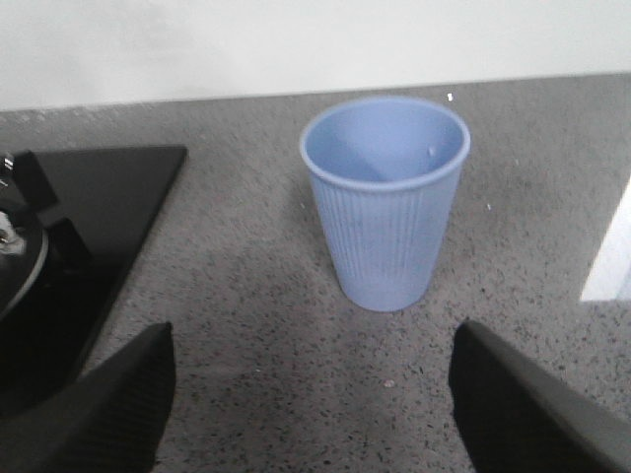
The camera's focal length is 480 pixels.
Would you say the spot at pixel 105,318 or the light blue ribbed cup seen at 385,207 is farther from the camera?
Answer:
the spot at pixel 105,318
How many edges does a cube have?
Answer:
Twelve edges
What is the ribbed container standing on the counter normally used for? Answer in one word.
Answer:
Drinking
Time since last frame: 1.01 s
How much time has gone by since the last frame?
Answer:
It has been 1.01 s since the last frame.
If you measured straight from the spot at pixel 380,448 to the light blue ribbed cup seen at 385,207 with a ruler, what would you get?
Answer:
116 mm
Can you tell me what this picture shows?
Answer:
A light blue ribbed plastic cup stands on a dark speckled countertop, with part of a black appliance on the left and two dark, blurry gripper fingers at the bottom.
Give me the depth of the spot at pixel 400,218.
Answer:
218 mm
The spot at pixel 595,277 closer than the spot at pixel 22,255?
Answer:
yes
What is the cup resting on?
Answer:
The cup is resting on a dark speckled countertop.
